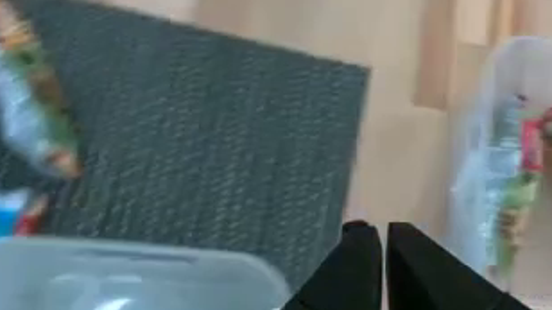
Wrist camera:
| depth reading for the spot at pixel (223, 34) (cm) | 37.2 |
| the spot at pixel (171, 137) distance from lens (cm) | 35.2 |
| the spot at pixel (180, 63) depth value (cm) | 36.5 |
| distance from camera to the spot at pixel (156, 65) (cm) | 36.4 |
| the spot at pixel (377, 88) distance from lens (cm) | 36.9 |
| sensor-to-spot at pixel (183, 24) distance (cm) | 37.3 |
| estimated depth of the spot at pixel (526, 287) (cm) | 33.8 |
